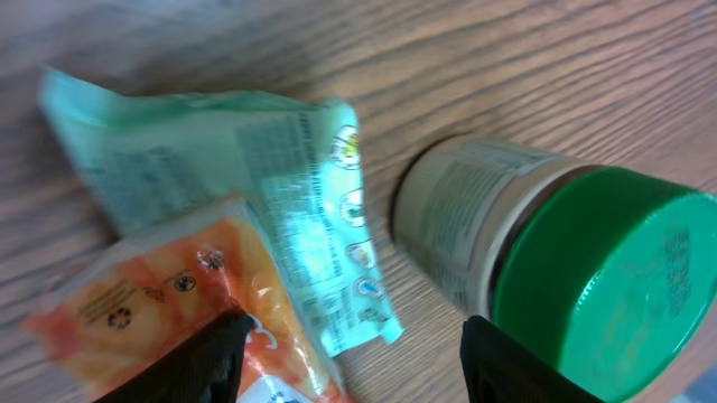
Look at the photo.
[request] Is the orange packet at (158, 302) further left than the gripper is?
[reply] yep
